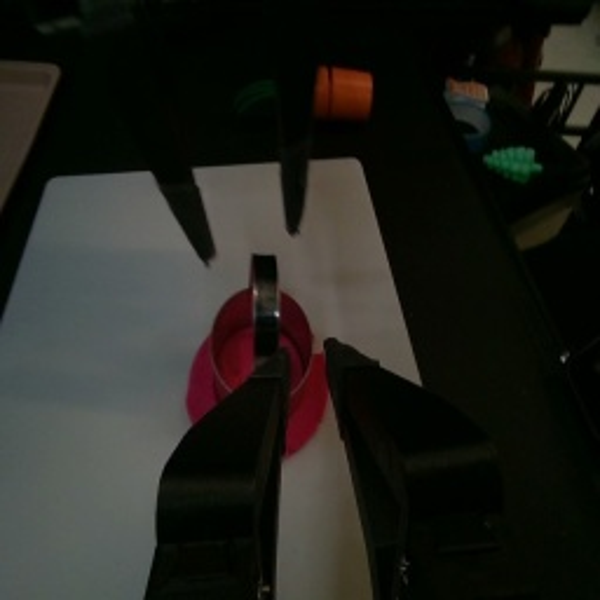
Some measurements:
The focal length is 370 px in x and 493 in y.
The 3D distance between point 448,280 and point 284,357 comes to 7.2 inches.
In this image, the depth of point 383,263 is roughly 10.8 inches.
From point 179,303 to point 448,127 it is 11.2 inches.
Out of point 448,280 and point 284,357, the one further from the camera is point 448,280.
